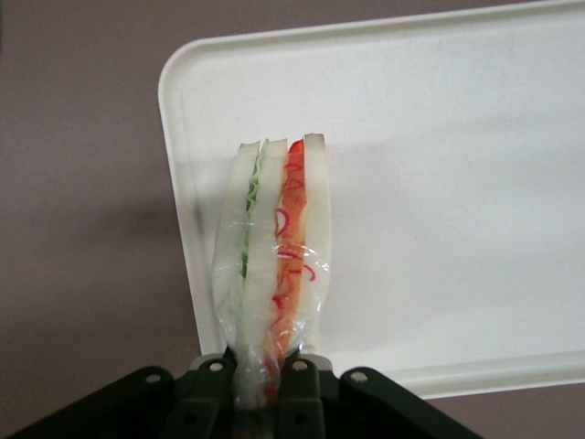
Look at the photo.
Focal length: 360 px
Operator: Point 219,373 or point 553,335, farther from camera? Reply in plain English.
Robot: Of point 219,373 and point 553,335, the one with the larger depth is point 553,335.
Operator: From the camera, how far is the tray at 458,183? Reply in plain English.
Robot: In camera coordinates, the tray at 458,183 has a depth of 24.8 cm.
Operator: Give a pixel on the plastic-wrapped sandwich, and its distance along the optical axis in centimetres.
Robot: 275,251, 13.2 cm
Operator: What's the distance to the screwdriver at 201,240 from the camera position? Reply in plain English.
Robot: I can't tell, because I don't see any screwdriver.
